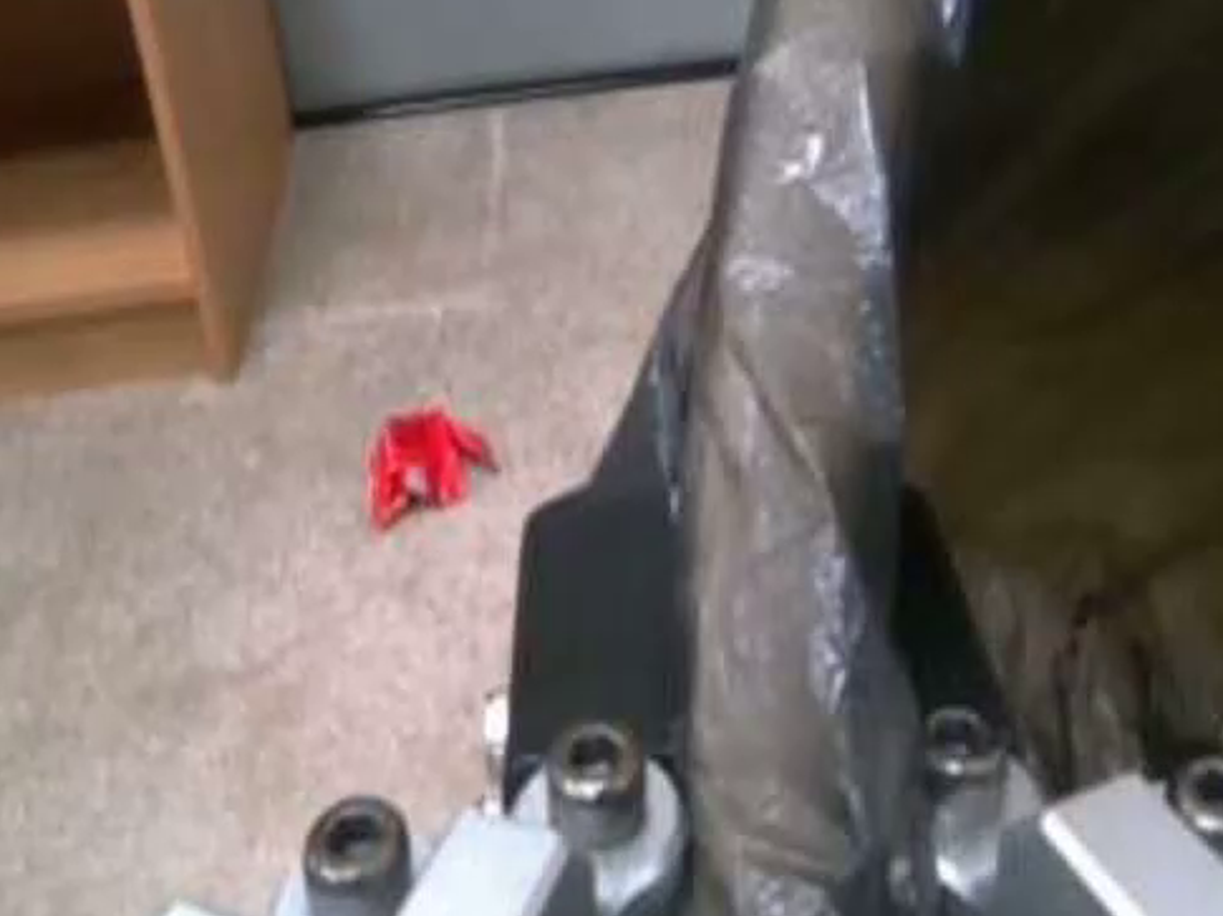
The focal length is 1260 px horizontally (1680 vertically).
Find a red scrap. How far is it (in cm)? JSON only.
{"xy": [422, 452], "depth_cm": 84.8}
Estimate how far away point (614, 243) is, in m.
1.048
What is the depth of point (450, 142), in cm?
118.1
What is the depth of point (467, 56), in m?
1.207
